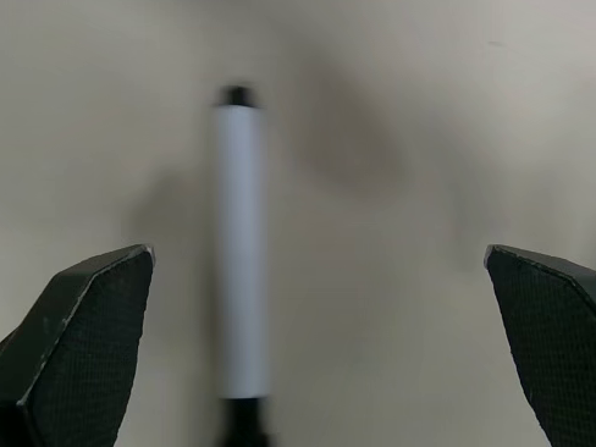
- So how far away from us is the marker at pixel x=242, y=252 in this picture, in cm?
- 11.1 cm.
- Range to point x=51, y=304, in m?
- 0.067 m.
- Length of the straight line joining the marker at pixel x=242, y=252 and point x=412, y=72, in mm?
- 63 mm.
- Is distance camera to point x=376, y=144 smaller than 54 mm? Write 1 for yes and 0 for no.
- 0
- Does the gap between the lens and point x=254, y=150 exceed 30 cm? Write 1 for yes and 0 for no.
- 0
